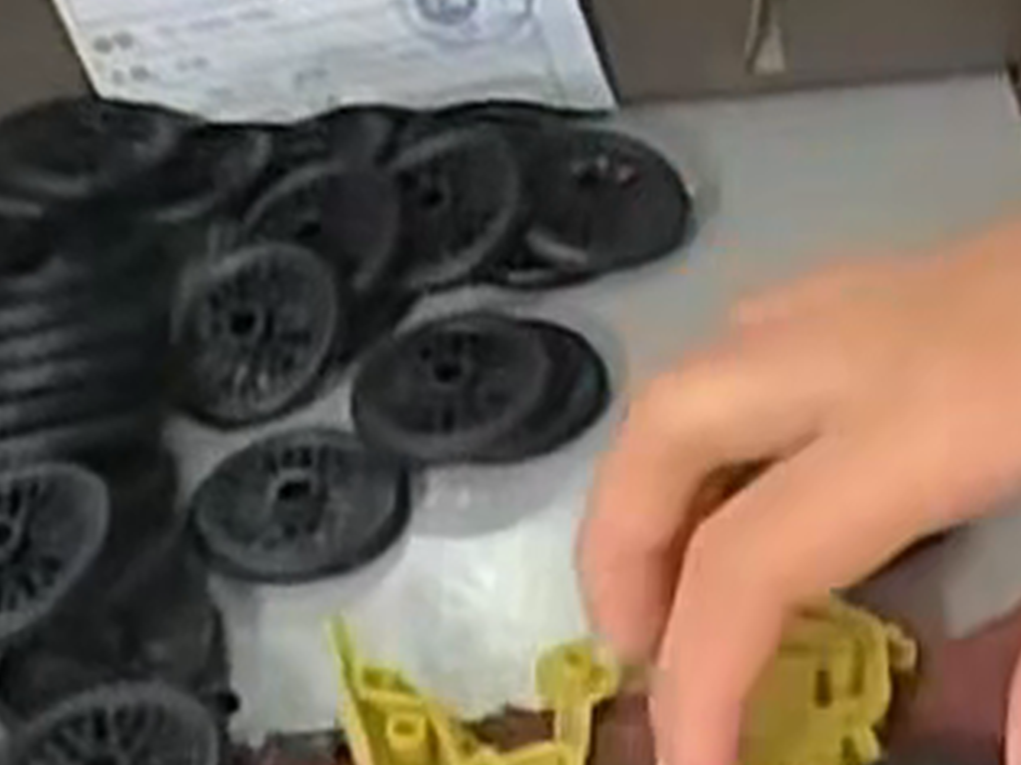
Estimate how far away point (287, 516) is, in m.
0.401
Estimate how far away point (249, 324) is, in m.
0.432
